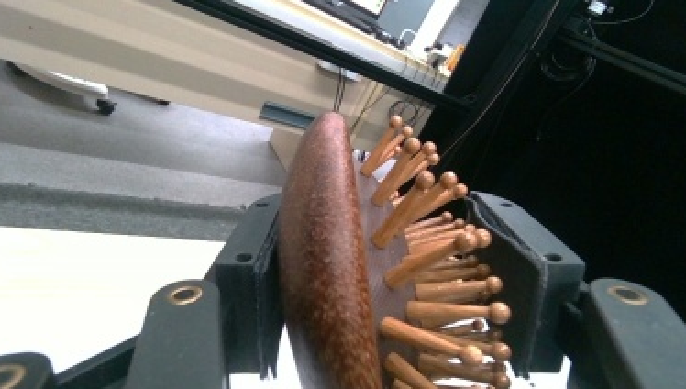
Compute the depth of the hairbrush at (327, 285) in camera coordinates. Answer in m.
approx. 0.068 metres
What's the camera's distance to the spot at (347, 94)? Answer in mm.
approx. 1468 millimetres
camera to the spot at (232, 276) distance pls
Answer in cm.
approx. 7.9 centimetres
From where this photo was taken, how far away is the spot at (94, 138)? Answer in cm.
approx. 143.2 centimetres
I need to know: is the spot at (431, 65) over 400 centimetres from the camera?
nope
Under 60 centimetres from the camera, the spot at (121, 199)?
nope
